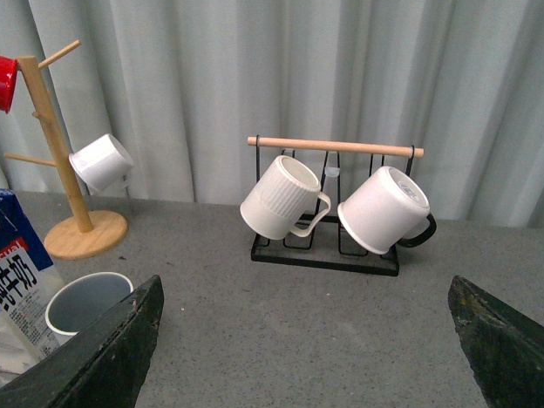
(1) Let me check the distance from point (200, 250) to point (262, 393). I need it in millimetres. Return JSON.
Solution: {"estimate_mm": 263}
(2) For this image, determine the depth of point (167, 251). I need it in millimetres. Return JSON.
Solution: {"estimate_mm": 563}
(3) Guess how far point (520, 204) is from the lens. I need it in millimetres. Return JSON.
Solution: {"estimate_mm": 614}
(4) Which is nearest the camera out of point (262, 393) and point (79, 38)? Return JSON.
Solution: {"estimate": "point (262, 393)"}
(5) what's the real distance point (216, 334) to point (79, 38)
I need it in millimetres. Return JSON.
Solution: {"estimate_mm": 511}
